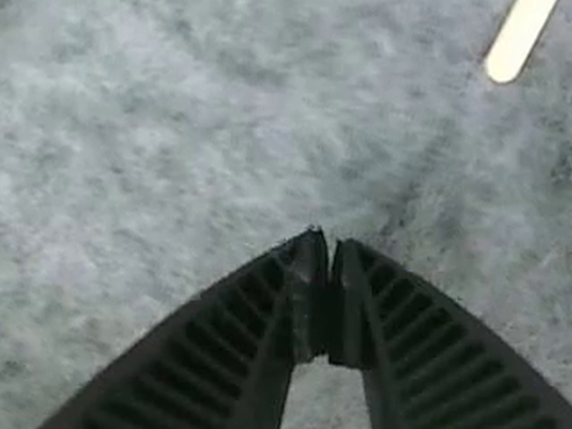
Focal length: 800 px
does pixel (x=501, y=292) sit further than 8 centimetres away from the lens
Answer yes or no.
yes
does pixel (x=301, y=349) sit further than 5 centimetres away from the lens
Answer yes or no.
yes
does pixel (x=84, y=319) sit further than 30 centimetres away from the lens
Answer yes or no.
no
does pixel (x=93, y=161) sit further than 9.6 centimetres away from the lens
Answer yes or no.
yes
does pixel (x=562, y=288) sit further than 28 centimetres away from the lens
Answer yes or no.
no
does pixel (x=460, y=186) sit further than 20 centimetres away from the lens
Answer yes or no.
no
